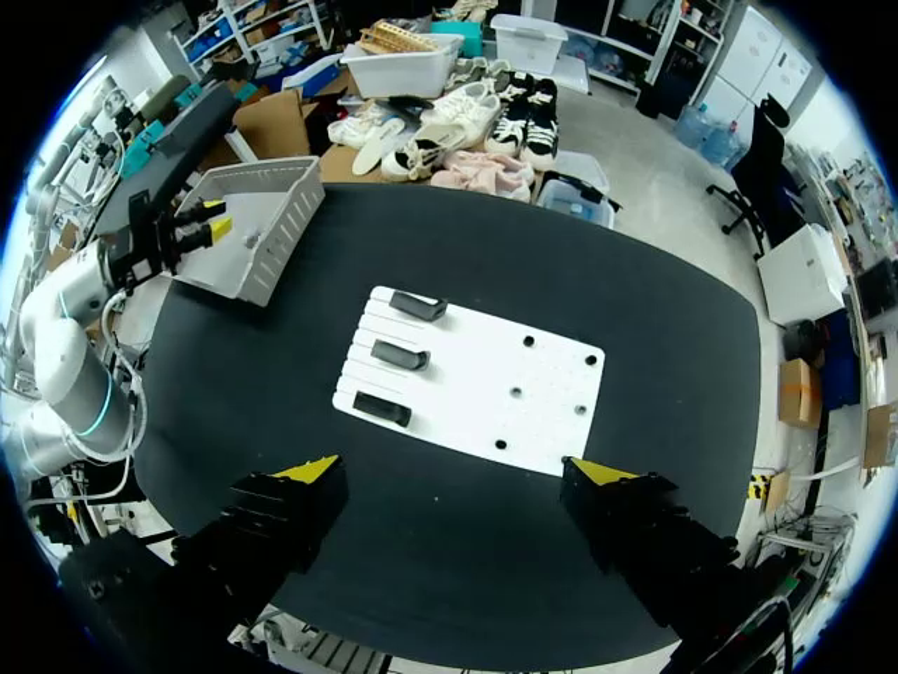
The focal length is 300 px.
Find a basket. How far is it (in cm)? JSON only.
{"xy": [253, 211], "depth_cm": 42.0}
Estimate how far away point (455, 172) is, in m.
0.61
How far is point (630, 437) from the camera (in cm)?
31.5
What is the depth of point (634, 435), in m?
0.32
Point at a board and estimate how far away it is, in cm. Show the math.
Location: (547, 407)
Edges: (451, 448), (490, 314)
Size in pixels = √((490 − 451)² + (448 − 314)²) = 140 px
Physical size ≈ 16.0 cm
Distance = focal length × physical size ÷ size in pixels = 300 × 16.0 ÷ 140 = 34.3 cm
